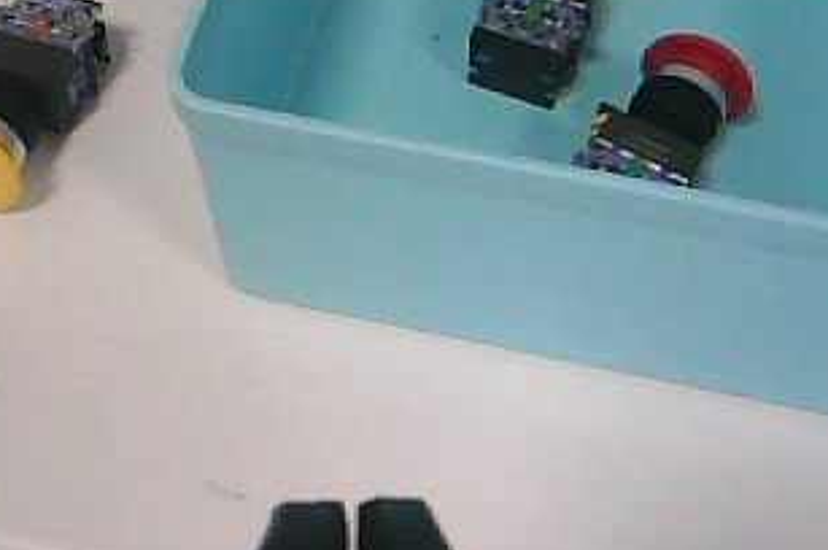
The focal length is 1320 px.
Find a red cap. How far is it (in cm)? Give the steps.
Position in the image: (705, 52)
Edges: (656, 42), (754, 98)
Apparent size = √((754 - 656)² + (98 - 42)²) = 113 px
True size ≈ 3.8 cm
Distance from the camera = focal length × true size / apparent size = 1320 × 3.8 / 113 = 44.4 cm
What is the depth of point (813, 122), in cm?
46.7
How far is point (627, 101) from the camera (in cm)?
47.2
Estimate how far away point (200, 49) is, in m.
0.35
